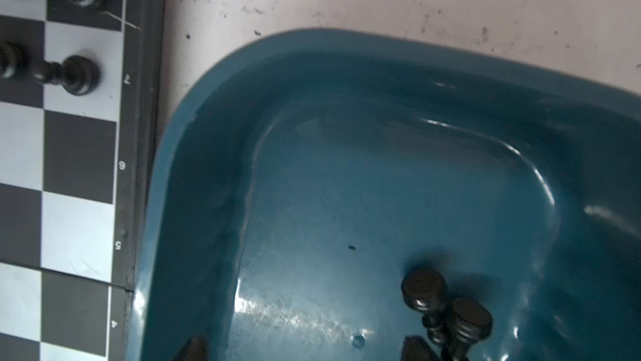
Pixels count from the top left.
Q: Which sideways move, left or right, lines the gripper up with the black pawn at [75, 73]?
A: left
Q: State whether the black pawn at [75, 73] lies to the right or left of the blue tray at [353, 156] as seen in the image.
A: left
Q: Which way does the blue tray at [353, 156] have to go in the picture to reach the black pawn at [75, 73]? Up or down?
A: up
